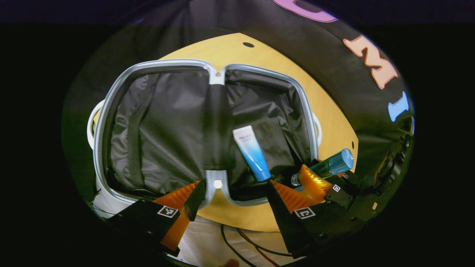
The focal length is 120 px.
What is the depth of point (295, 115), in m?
0.294
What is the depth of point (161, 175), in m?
0.166
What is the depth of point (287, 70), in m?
0.398
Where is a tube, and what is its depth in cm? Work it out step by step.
Location: (243, 134)
Endpoints: (244, 157), (261, 150)
Apparent span = √((261 − 244)² + (157 − 150)²) = 18 px
True span ≈ 3.7 cm
Depth = focal length × true span / apparent span = 120 × 3.7 / 18 = 24.7 cm
